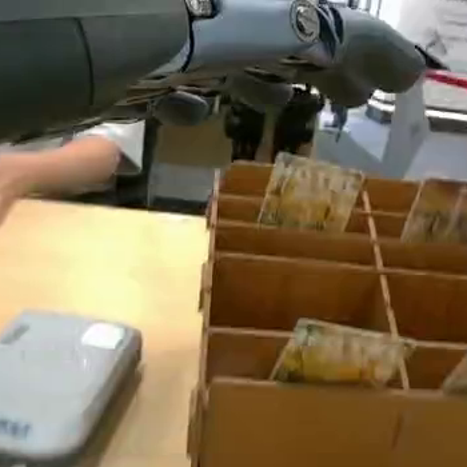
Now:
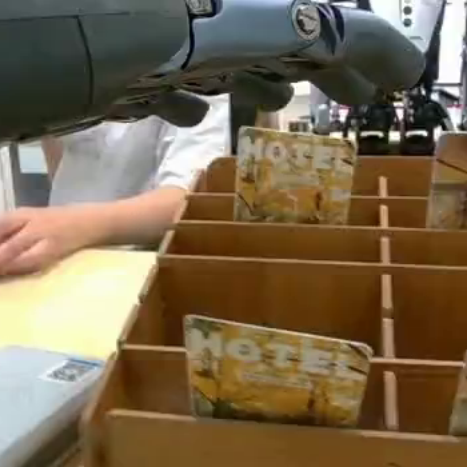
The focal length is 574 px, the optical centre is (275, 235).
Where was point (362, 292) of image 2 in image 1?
[361, 287]
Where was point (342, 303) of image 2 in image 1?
[346, 295]
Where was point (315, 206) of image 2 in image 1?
[324, 216]
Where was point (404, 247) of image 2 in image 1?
[389, 254]
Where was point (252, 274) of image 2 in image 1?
[285, 271]
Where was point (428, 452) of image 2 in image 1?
[431, 404]
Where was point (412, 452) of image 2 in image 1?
[421, 404]
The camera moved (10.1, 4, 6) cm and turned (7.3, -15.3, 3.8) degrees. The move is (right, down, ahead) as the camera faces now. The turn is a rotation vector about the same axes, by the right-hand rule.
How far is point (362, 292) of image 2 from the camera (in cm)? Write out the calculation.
In image 1: (361, 287)
Lens distortion: small
With the camera's turn undone = (361, 287) rotated by (-7.3, 15.3, -3.8) degrees = (539, 358)
Shift in x = 539 - 362 = 177 px
Pixels from centre = 539 - 275 = 264 px
Depth = (focal length * move right - pixels from centre * move ahead) / shift = (574 * 10.1 - 264 * 6) / 177 = (5797.4 - 1584) / 177 = 4213.4 / 177 = 23.8 cm
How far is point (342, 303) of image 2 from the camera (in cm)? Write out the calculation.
In image 1: (346, 295)
Lens distortion: small
With the camera's turn undone = (346, 295) rotated by (-7.3, 15.3, -3.8) degrees = (522, 367)
Shift in x = 522 - 342 = 180 px
Pixels from centre = 522 - 275 = 247 px
Depth = (focal length * move right - pixels from centre * move ahead) / shift = (574 * 10.1 - 247 * 6) / 180 = (5797.4 - 1482) / 180 = 4315.4 / 180 = 24.0 cm
